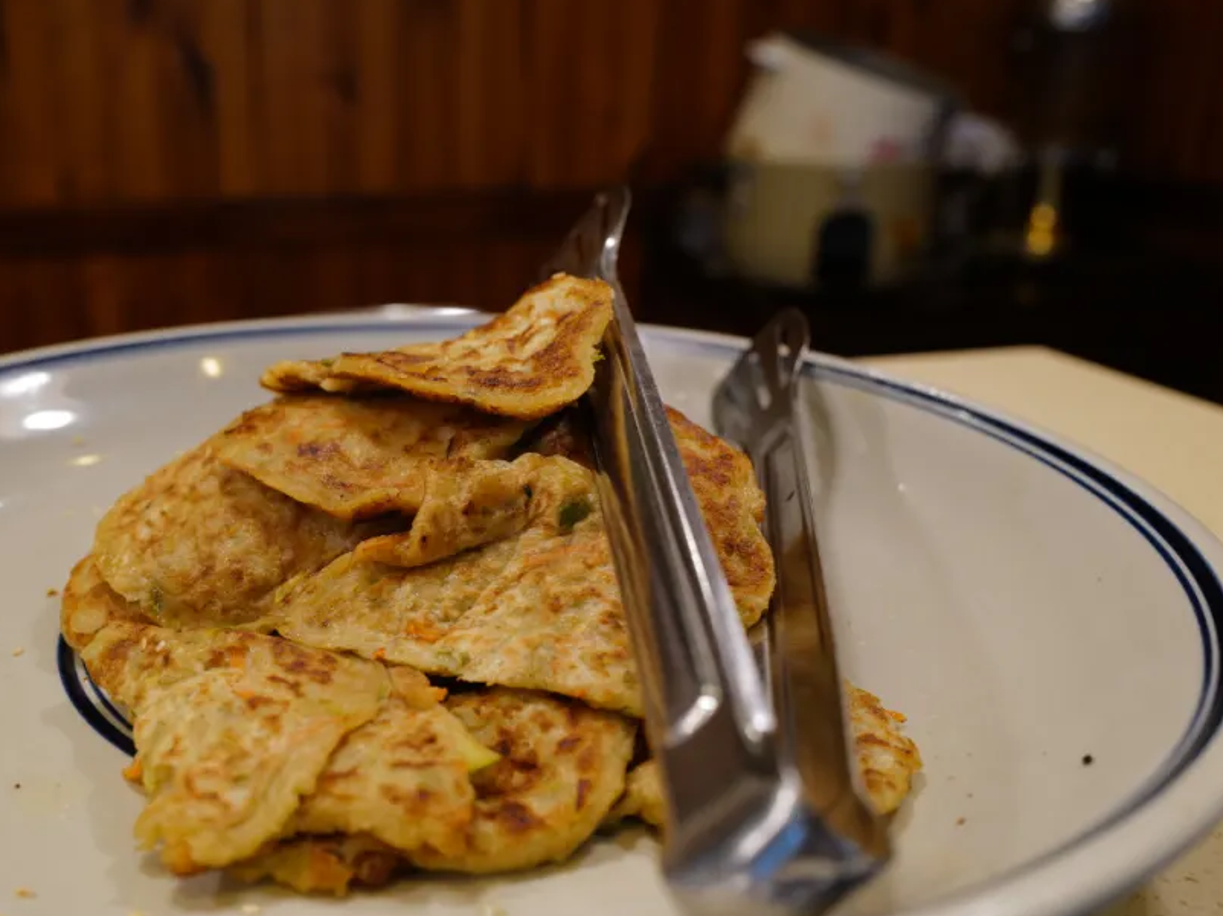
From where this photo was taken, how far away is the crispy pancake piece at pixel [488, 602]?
Approx. 34.7 centimetres
